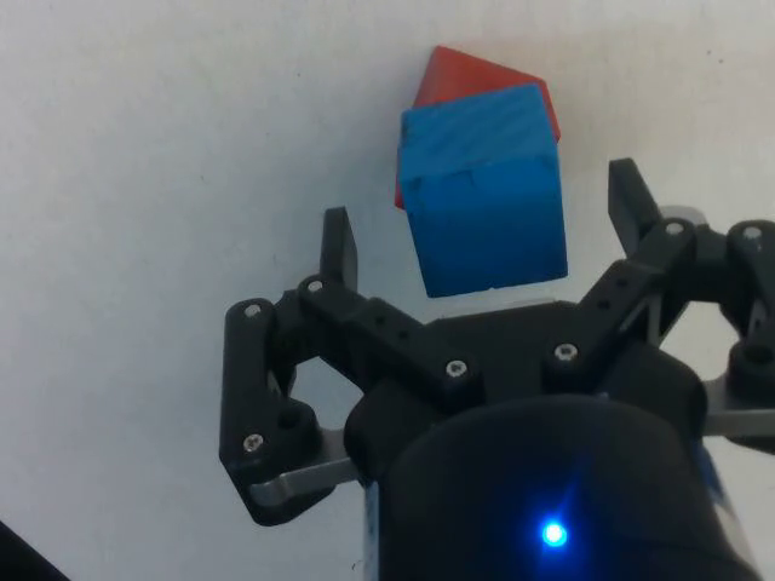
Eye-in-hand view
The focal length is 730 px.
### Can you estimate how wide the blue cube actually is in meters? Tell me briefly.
About 0.047 m.

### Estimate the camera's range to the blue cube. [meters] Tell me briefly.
Around 0.223 m.

